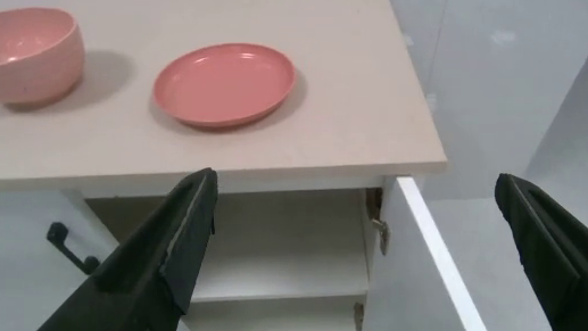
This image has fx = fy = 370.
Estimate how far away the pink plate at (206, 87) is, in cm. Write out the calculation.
Actual size ≈ 16.4 cm
Edge pixels: (154, 87), (292, 87)
Apparent size = 292 - 154 = 138 px
Depth = focal length · actual size / apparent size = 370 · 16.4 / 138 = 44.0 cm
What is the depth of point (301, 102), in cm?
44.3
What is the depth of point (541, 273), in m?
0.097
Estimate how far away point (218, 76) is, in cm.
46.4
